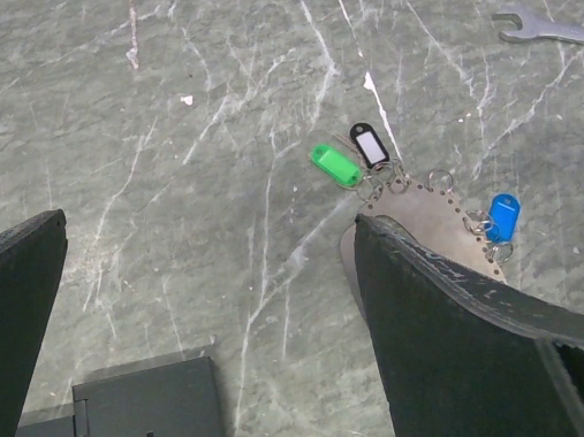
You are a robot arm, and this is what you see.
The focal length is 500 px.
The Euclidean distance from the gripper fingertips to the green-tagged key is 309 millimeters.
